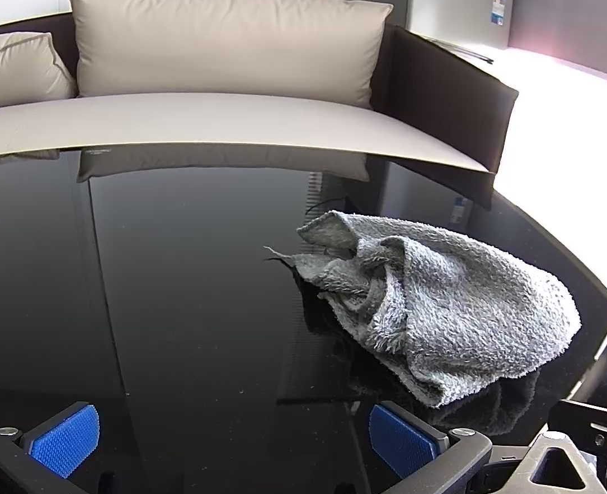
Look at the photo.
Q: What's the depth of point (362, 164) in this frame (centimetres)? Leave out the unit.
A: 53.5
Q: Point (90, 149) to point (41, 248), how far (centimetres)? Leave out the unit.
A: 27.5
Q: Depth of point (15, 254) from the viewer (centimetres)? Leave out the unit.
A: 26.4
